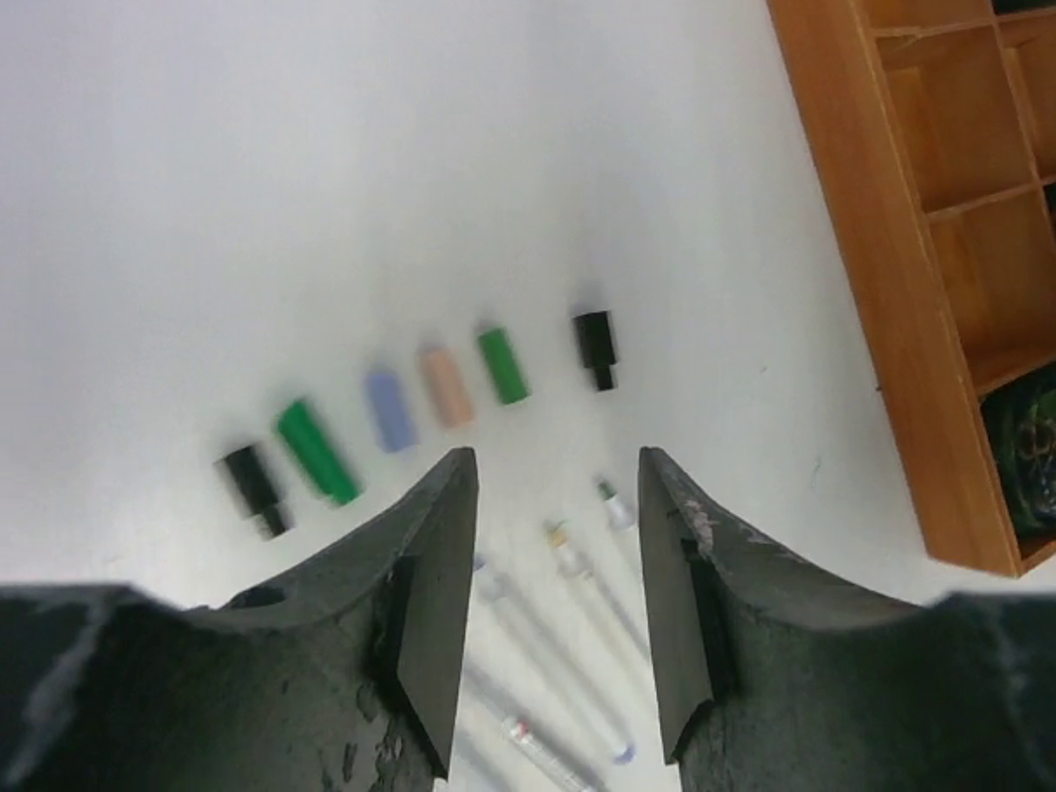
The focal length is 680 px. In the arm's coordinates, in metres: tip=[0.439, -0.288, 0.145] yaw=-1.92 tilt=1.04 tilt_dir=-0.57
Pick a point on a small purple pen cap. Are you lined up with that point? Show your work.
Small purple pen cap: at (384, 384)
Going straight down, the gripper lands at: (444, 457)
Error right in the image ≈ -0.025 m
Error up in the image ≈ 0.027 m
Image right, in the arm's axes = (cos(yaw), sin(yaw)) = (cos(-1.92), sin(-1.92)) = (-0.342, -0.940)
Image up, in the arm's axes = (-sin(yaw), cos(yaw)) = (0.940, -0.342)
Move = error right × image right + error up × image up = -0.025 × (-0.342, -0.940) + 0.027 × (0.940, -0.342) = (0.034, 0.014) m
Target = tip + move = (0.439, -0.288) + (0.034, 0.014) = (0.473, -0.274) m
Length of the move = √(0.034² + 0.014²) = 0.037 m
Lined up (within 0.02 m)? 0.037 ≥ 0.02, so no
